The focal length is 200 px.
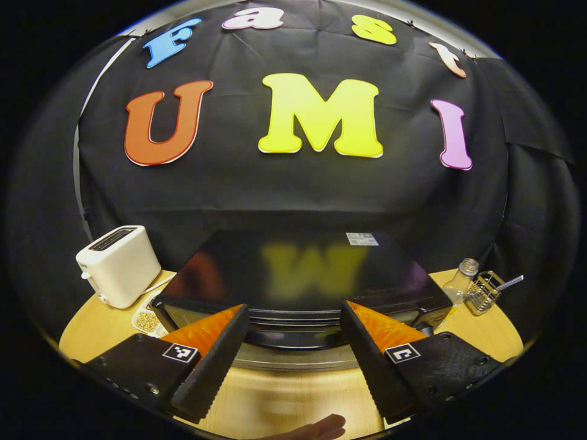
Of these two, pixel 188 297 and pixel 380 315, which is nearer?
pixel 380 315

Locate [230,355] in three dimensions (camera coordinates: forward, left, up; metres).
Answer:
(0.086, 0.039, -0.093)

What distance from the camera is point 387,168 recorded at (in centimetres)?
46.7

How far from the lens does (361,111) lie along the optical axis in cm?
42.4

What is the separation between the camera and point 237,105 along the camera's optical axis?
406 mm

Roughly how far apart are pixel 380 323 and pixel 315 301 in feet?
0.240

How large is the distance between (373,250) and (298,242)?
0.110 m

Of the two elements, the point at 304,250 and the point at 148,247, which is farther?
the point at 148,247

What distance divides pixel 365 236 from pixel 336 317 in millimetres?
194

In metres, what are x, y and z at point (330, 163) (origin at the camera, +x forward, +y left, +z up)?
(0.463, -0.092, 0.161)

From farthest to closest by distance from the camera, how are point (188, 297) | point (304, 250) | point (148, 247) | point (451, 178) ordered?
point (451, 178)
point (148, 247)
point (304, 250)
point (188, 297)

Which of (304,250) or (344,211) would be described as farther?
(344,211)

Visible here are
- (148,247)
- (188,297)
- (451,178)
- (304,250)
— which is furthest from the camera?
(451,178)

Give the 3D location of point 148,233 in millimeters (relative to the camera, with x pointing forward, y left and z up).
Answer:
(473, 439, -42)

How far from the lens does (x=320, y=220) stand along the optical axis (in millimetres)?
504

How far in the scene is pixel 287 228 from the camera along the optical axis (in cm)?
50.2

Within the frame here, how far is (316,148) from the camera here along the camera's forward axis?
1.480ft

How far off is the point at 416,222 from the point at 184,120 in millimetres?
747

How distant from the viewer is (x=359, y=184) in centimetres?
48.1

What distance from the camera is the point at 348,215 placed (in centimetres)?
50.5

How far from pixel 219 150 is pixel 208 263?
0.347 m

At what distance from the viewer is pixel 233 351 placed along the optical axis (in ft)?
0.303

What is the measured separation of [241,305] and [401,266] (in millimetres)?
191
